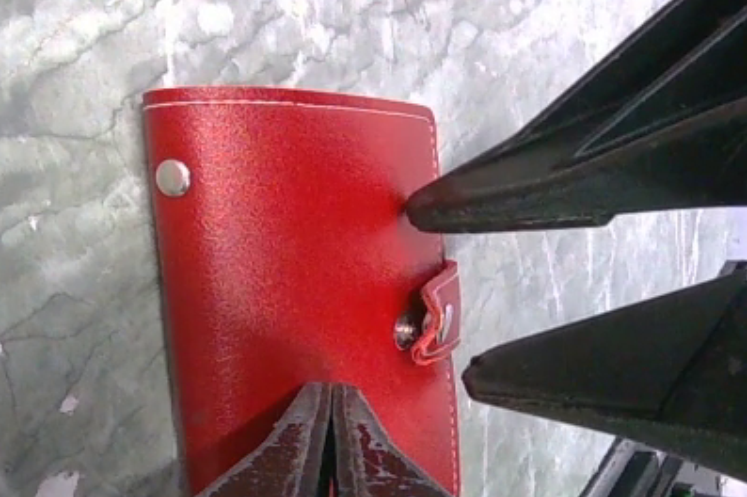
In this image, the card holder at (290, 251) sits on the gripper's left.
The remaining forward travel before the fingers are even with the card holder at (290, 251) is 2.4 centimeters.
